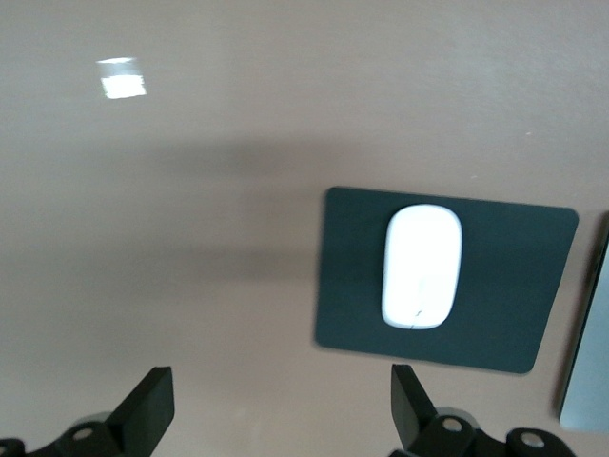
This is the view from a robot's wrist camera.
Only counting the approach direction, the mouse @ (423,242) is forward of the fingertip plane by 0.135 metres.
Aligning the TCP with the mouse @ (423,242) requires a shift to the right.
